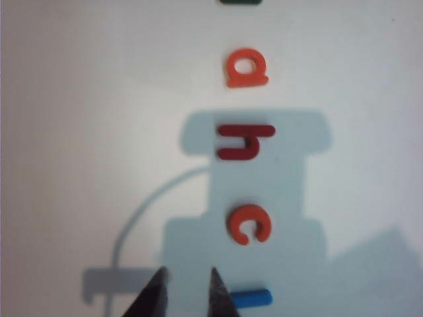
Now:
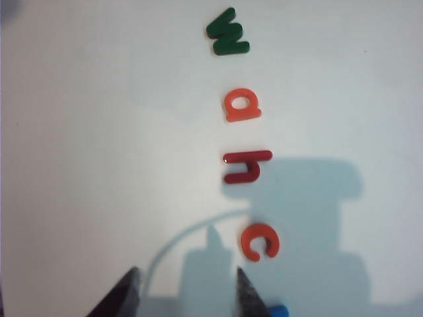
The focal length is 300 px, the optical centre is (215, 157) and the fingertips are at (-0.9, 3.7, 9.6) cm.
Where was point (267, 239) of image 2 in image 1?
[258, 222]
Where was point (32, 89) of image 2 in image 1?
out of view
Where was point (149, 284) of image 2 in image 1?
[119, 254]
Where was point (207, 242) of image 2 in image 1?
[191, 214]
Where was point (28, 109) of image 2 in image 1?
out of view
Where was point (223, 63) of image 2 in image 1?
[229, 14]
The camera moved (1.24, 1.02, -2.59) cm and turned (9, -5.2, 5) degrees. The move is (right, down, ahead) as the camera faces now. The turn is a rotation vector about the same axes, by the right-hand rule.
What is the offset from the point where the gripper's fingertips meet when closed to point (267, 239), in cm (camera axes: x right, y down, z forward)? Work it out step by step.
Match in image 1: (258, 222)
Lens distortion: small
Corrected for the turn = (258, 222) rotated by (-9, 5.2, -5) degrees = (297, 270)
Parallax in y = 270 - 239 = 31 px
Pixels from centre = 270 - 157 = 113 px
Depth = (focal length * move down - pixels from centre * move ahead) / parallax = (300 * 1.02 - 113 * (-2.59)) / 31 = (306 - (-292.67)) / 31 = 598.67 / 31 = 19.3 cm
Right of the camera = (x - centre x) * depth / focal length = (267 - 215) * 19.3 / 300 = 3.3 cm
Down from the camera = (y - centre y) * depth / focal length = (239 - 157) * 19.3 / 300 = 5.3 cm
From the fingertips = (right, down, depth) - fingertips = (3.3, 5.3, 19.3) - (-0.9, 3.7, 9.6) = (4.2, 1.6, 9.7) cm
Is that point where the fingertips would close? no
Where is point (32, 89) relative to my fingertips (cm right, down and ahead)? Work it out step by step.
Match in image 1: out of view, so can't triangulate
Depth by eye ≈ 22.5 cm
Right of the camera = (x - centre x) * depth / focal length = (32 - 215) * 22.5 / 300 = -13.7 cm
Down from the camera = (y - centre y) * depth / focal length = (89 - 157) * 22.5 / 300 = -5.1 cm
From the fingertips = (right, down, depth) - fingertips = (-13.7, -5.1, 22.5) - (-0.9, 3.7, 9.6) = (-12.8, -8.8, 12.9) cm
Is that point where the fingertips would close? no
